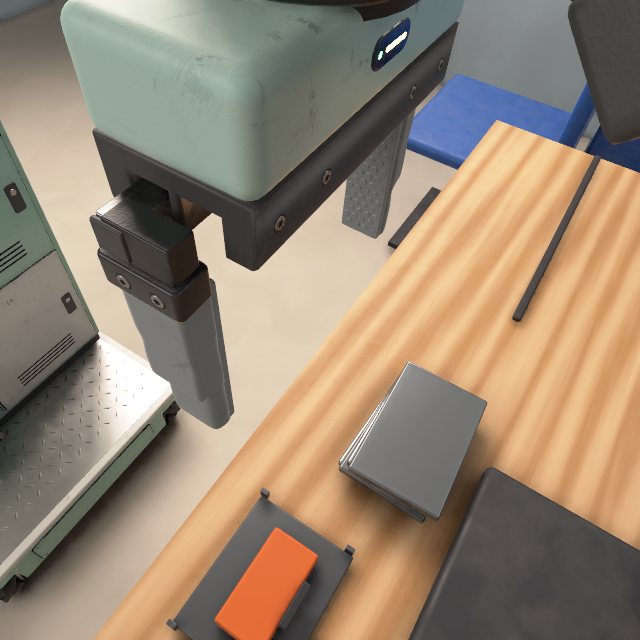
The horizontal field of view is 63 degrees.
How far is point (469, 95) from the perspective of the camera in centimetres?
159.0

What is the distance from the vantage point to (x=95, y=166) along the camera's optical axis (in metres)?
2.007

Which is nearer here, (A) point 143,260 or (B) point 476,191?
(A) point 143,260

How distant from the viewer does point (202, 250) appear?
1.776 meters

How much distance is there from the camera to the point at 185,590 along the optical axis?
48.6cm

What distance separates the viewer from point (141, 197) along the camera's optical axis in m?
0.123

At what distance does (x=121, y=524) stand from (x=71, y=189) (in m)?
1.265

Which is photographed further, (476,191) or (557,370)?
(476,191)

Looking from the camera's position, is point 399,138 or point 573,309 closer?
point 399,138

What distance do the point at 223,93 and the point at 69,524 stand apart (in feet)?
4.159

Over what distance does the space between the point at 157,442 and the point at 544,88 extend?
84.78 inches

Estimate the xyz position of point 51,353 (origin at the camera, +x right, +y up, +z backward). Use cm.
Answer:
(-61.8, -7.7, -120.3)

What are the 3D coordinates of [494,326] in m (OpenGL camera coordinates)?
(0.233, -0.009, -0.698)

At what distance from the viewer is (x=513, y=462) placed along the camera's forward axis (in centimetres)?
58.3

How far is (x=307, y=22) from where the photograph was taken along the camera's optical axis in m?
0.099

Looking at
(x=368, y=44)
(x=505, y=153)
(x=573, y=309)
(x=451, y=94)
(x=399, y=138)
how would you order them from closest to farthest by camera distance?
(x=368, y=44) < (x=399, y=138) < (x=573, y=309) < (x=505, y=153) < (x=451, y=94)

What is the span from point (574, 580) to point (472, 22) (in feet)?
7.849

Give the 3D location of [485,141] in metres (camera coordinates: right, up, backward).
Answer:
(0.303, 0.327, -0.957)

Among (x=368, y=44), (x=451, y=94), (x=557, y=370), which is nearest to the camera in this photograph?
(x=368, y=44)

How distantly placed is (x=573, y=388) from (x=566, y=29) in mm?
2036

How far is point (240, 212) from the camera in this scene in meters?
0.110

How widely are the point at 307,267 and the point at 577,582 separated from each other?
4.487ft

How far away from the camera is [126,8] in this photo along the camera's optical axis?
9.8 centimetres
